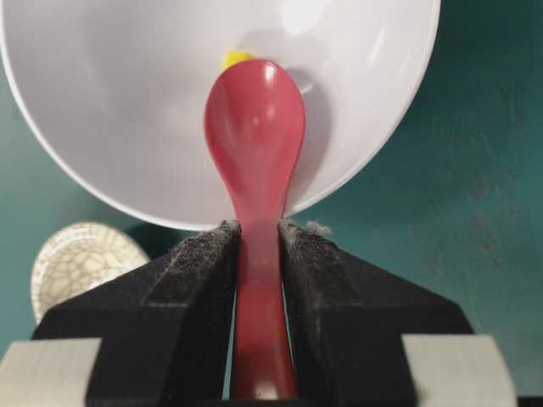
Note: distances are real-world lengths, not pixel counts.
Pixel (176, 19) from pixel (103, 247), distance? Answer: 4.1 inches
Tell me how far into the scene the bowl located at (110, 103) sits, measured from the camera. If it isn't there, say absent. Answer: 8.6 inches
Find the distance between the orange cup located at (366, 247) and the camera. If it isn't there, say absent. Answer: absent
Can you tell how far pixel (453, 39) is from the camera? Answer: 9.3 inches
